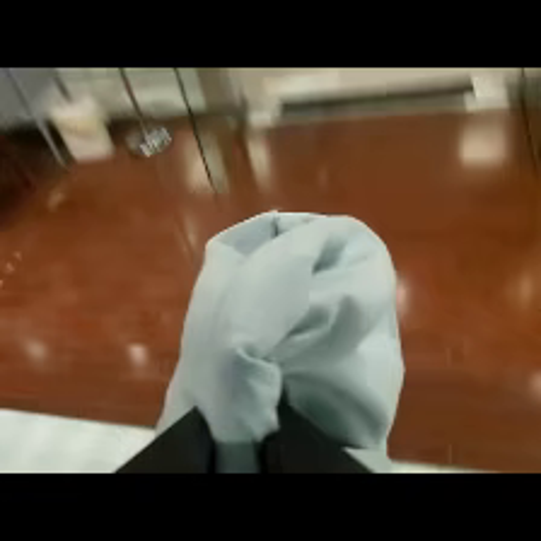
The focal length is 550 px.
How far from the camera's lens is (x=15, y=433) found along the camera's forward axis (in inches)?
33.17

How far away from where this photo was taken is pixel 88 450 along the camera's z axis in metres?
0.795
